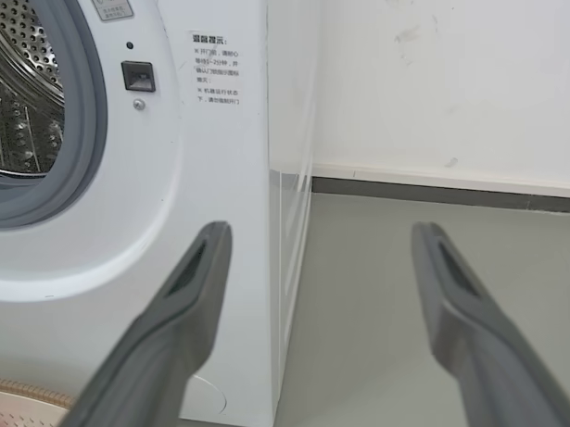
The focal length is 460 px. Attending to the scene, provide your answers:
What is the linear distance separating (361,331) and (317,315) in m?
0.08

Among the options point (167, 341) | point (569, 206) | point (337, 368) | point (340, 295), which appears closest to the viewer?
point (167, 341)

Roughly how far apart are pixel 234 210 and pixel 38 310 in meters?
0.27

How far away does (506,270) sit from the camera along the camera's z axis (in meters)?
0.85

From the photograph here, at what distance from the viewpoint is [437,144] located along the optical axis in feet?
3.10

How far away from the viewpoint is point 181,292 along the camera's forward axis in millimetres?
86

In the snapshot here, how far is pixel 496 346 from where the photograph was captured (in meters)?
0.08

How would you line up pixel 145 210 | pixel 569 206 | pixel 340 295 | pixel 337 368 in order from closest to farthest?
pixel 145 210, pixel 337 368, pixel 340 295, pixel 569 206

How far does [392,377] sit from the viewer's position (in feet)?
2.21

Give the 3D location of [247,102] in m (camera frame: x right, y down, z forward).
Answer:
(-0.026, -0.078, 0.318)

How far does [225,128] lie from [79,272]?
24.9 cm

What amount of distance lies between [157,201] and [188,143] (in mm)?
81

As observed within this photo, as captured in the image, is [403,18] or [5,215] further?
[403,18]

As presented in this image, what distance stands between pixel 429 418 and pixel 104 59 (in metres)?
0.59

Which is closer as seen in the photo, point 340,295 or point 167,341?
point 167,341

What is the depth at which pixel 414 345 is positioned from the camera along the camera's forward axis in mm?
717

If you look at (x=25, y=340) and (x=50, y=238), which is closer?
(x=50, y=238)

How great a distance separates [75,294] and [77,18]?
0.879ft

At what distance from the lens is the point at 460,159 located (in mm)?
956

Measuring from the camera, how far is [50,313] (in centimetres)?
49.4

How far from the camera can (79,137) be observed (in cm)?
37.6

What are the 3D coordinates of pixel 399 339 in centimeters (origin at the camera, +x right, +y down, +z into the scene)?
(18.3, 20.3, 72.7)

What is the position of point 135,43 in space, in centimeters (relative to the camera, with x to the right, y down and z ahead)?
(-10.5, -12.0, 32.5)
